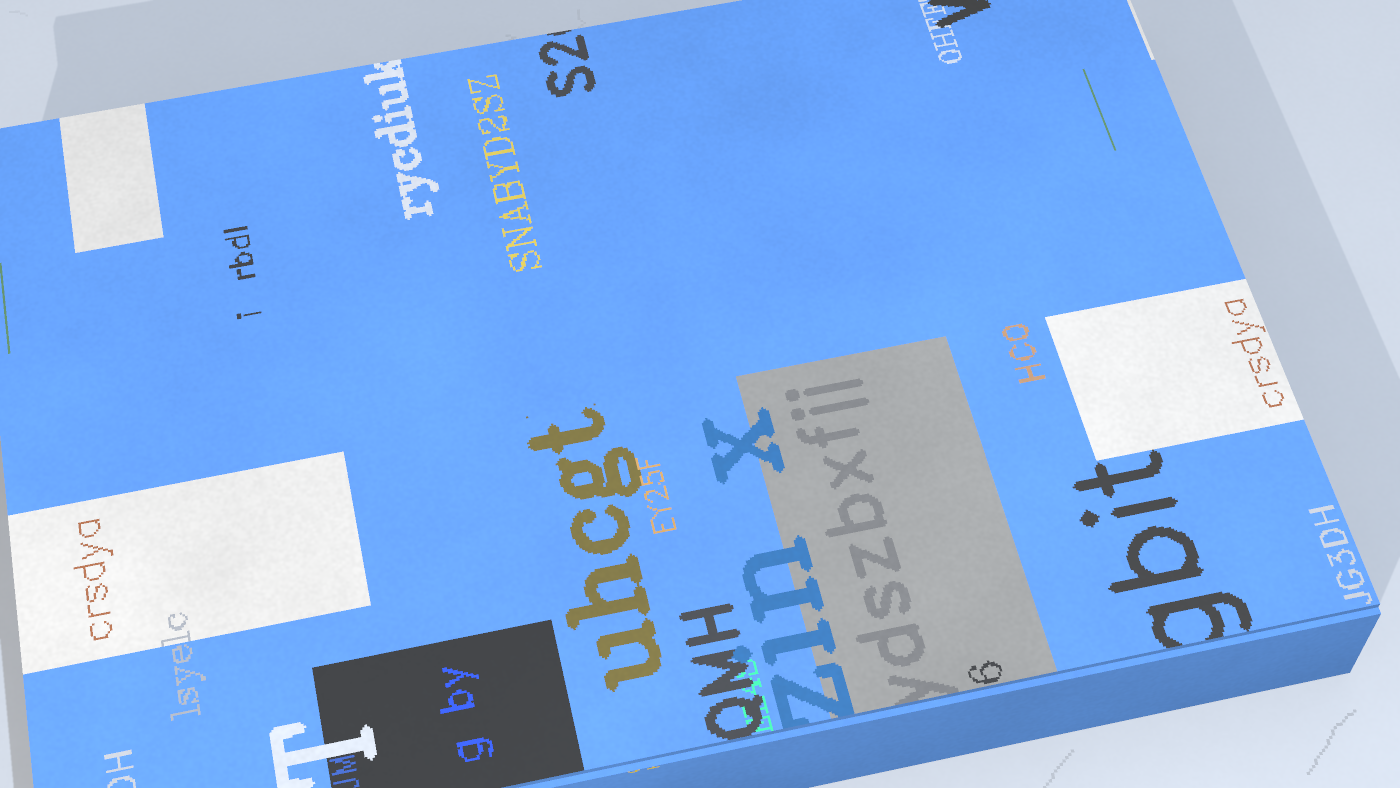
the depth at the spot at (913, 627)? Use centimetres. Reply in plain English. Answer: I'd estimate 33.3 cm.
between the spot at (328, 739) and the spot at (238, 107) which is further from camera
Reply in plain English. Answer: The spot at (238, 107).
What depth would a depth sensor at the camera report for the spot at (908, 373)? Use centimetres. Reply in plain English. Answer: Maybe 35.4 cm.
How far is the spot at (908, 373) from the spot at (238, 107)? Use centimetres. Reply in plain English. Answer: Around 11.0 cm, point to point.
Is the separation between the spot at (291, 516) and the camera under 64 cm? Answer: yes
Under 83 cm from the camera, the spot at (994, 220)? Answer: yes
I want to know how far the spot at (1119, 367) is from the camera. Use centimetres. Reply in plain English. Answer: It's about 35.5 cm away.
